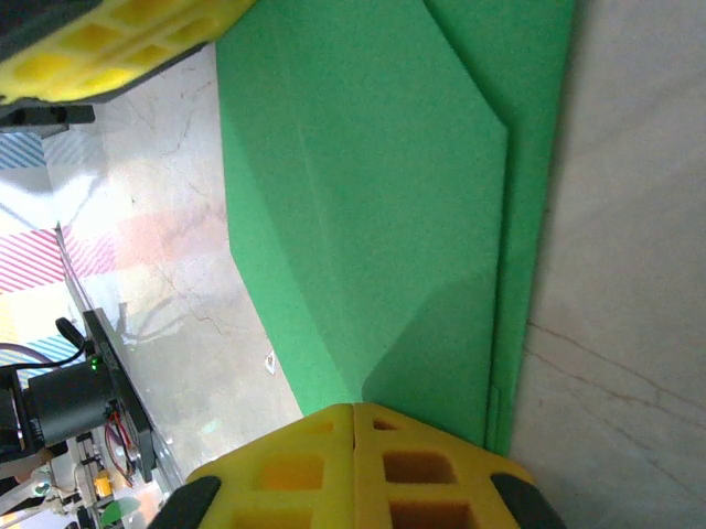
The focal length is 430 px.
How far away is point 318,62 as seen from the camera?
78mm

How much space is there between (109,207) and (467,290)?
264mm

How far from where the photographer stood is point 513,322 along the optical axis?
0.061 meters

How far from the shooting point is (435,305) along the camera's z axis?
2.78 inches

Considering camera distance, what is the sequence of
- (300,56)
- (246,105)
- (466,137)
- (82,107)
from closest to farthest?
1. (466,137)
2. (300,56)
3. (246,105)
4. (82,107)

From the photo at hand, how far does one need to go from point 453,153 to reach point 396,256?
0.82 inches

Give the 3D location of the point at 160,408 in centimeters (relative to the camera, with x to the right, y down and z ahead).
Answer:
(-12.5, 9.5, 28.6)

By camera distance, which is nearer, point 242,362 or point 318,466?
point 318,466

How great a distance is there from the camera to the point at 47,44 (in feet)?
0.221

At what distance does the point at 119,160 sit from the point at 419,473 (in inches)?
8.59

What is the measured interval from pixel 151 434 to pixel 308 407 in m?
0.285

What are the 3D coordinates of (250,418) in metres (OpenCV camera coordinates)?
(-0.035, 0.055, 0.156)

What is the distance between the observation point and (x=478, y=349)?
66 millimetres

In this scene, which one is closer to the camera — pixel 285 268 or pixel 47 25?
pixel 47 25

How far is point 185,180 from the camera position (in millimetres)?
154

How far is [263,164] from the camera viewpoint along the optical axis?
0.343 ft

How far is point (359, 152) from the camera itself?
0.076 meters
